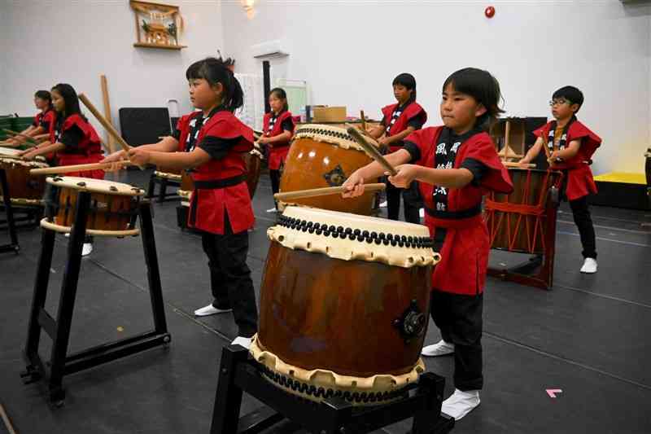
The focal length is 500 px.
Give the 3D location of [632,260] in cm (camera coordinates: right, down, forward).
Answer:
(207, 29, 338)

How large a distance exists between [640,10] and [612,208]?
1961 millimetres

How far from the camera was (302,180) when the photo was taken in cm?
284

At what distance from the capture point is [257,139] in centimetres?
490

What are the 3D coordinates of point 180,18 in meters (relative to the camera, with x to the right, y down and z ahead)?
(-2.94, -4.02, 10.12)

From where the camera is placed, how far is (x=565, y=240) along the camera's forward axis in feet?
13.0

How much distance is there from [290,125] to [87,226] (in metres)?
3.30

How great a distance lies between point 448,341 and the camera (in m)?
2.12

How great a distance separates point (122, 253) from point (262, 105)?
20.6 ft

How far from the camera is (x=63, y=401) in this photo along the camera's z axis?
1720mm

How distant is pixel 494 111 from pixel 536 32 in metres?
4.78

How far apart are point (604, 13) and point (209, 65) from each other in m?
4.79

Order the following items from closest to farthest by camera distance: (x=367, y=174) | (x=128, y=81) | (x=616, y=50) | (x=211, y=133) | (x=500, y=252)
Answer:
(x=367, y=174)
(x=211, y=133)
(x=500, y=252)
(x=616, y=50)
(x=128, y=81)

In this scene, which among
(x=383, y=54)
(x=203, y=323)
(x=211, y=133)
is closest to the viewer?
(x=211, y=133)

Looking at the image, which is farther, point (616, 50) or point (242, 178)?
point (616, 50)

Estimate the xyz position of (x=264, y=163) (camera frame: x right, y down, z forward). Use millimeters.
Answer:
(-940, -833, 7762)

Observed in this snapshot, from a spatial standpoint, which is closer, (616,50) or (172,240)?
(172,240)

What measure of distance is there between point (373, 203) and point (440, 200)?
1.33m

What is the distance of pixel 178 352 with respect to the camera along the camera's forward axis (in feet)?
6.92

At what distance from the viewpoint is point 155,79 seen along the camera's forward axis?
393 inches

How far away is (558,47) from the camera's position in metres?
5.50

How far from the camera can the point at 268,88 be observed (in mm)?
8195

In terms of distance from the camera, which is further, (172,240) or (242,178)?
(172,240)
